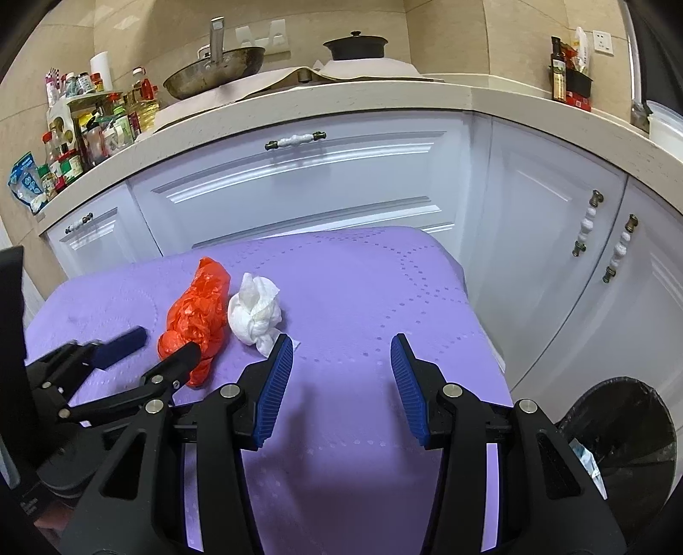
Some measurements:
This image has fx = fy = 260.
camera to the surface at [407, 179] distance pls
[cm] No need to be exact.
About 57 cm.

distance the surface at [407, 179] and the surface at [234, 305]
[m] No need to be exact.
About 0.52 m.

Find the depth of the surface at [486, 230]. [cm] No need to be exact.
About 59 cm.

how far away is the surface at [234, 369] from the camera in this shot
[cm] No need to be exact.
About 18 cm.

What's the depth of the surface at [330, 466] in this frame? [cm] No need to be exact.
About 12 cm.

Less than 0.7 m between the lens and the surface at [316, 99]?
Yes.

